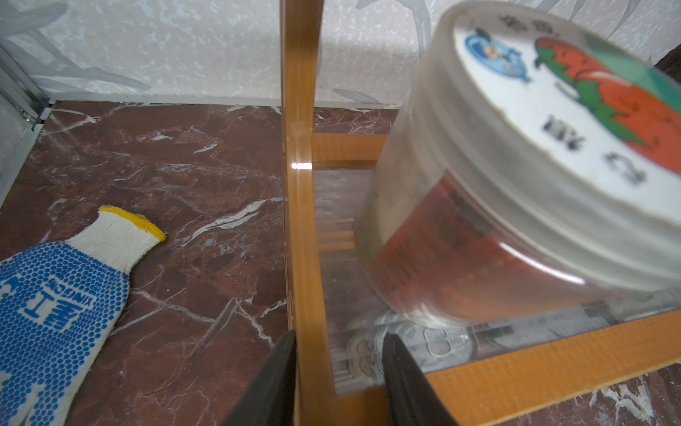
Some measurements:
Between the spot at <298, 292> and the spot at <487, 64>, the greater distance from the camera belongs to the spot at <298, 292>.
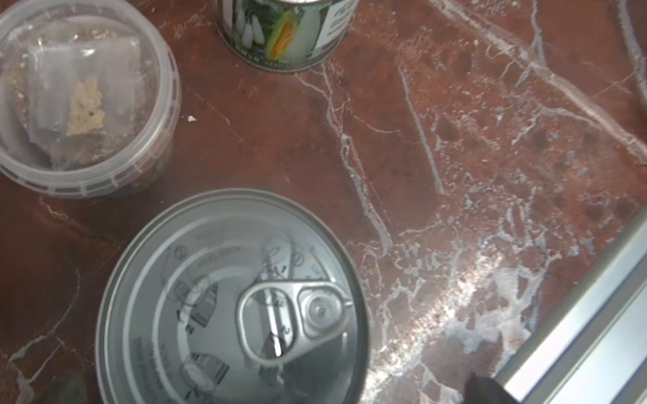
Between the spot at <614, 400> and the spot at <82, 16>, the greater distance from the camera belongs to the spot at <614, 400>.
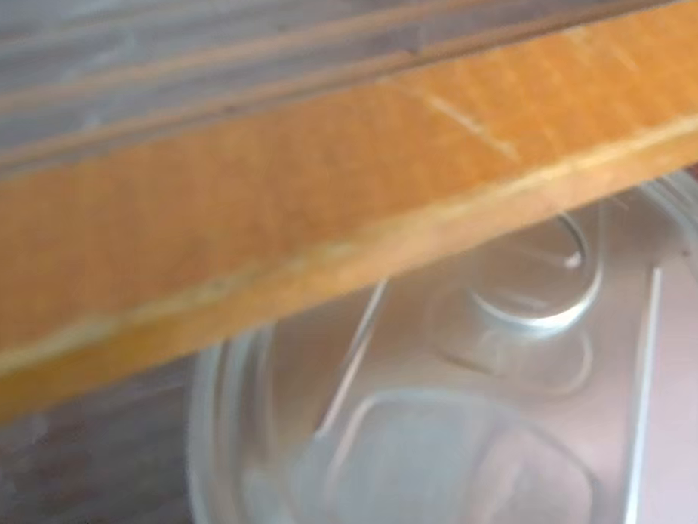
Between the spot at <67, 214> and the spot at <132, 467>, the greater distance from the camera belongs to the spot at <132, 467>.
